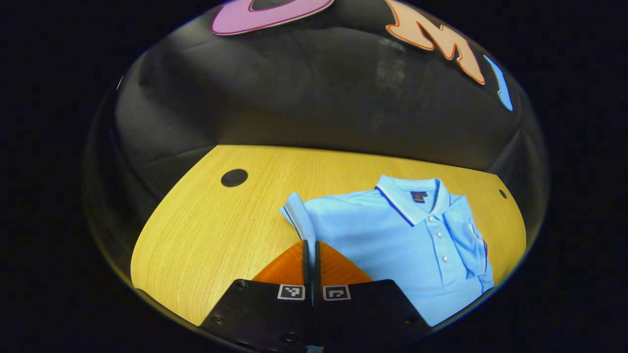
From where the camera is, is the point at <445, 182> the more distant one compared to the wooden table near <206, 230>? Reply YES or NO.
YES

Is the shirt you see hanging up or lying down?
It is lying down on the table.

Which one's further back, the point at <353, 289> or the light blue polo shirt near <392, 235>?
The light blue polo shirt near <392, 235>

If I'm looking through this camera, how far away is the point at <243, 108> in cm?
Approximately 27.6 cm

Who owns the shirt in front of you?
I can't tell from the photo.

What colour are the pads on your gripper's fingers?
Orange.

